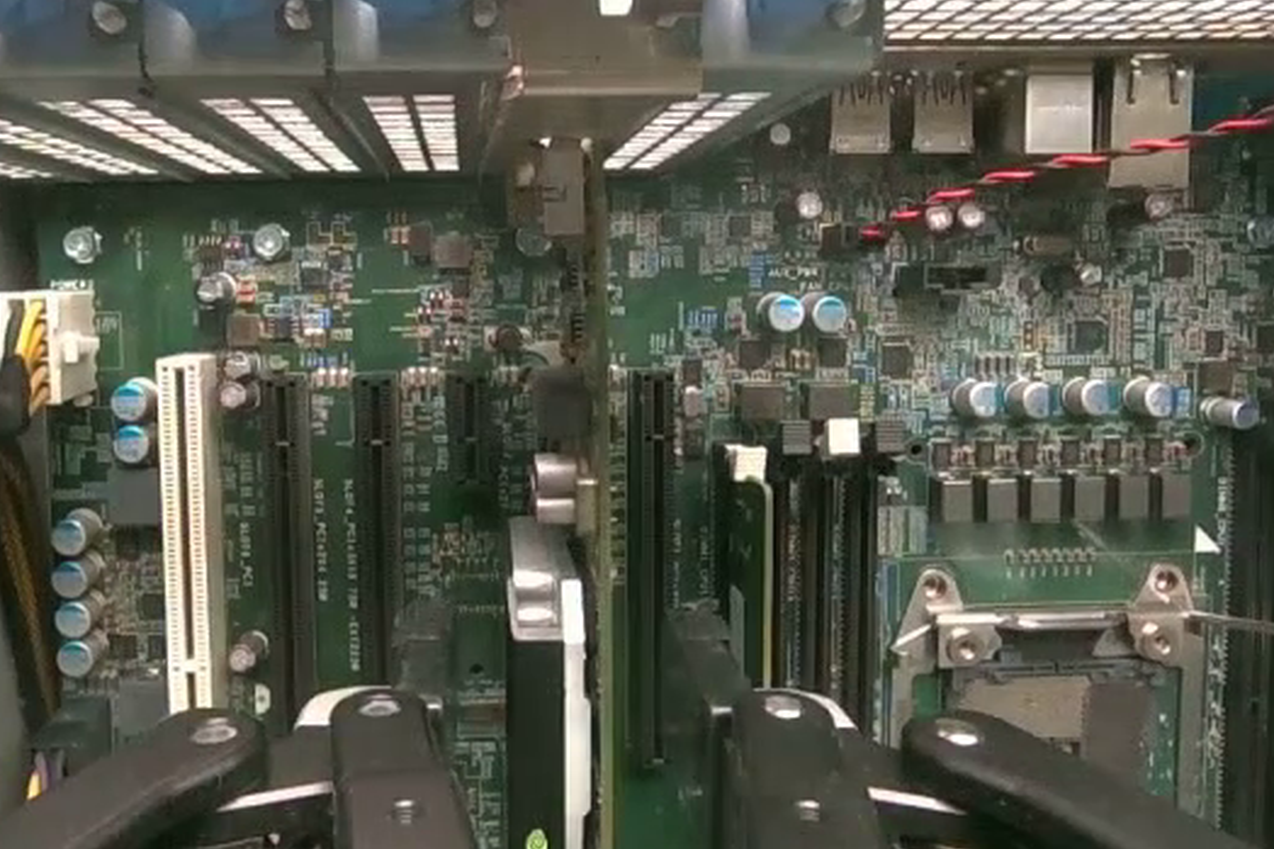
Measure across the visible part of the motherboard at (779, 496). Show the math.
Actual span ≈ 27.2 cm
Opposite edges: (51, 542), (1228, 468)
Span in the image = sqrt((1228 - 51)^2 + (542 - 468)^2) = 1179 px
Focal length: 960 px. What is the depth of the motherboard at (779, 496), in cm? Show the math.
Distance from the camera = focal length * actual span / span in the image = 960 * 27.2 / 1179 = 22.1 cm
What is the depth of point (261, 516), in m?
0.22
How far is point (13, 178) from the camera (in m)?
0.20
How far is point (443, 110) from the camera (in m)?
0.13
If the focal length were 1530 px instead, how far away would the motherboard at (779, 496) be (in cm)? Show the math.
Distance from the camera = focal length * actual span / span in the image = 1530 * 27.2 / 1179 = 35.3 cm
